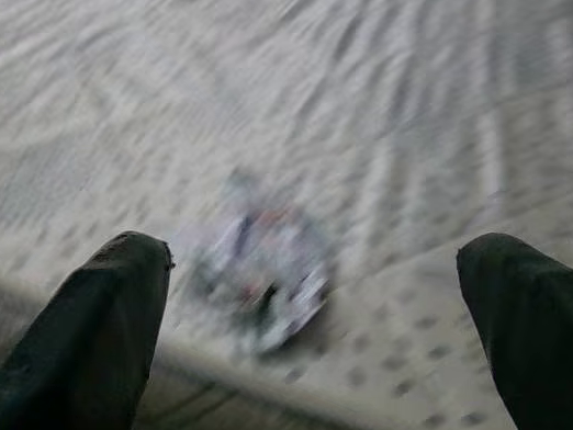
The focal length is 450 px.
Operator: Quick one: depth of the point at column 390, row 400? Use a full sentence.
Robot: Measured from the camera, the point at column 390, row 400 is 7.9 inches away.
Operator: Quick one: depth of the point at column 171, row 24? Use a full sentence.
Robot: Measured from the camera, the point at column 171, row 24 is 17.9 inches away.
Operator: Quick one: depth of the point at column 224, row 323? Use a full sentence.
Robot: Measured from the camera, the point at column 224, row 323 is 8.8 inches away.
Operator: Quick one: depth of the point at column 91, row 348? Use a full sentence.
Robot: Measured from the camera, the point at column 91, row 348 is 2.5 inches away.
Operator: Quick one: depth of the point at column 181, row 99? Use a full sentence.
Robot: Measured from the camera, the point at column 181, row 99 is 14.2 inches away.
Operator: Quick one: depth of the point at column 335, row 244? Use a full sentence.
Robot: Measured from the camera, the point at column 335, row 244 is 10.2 inches away.
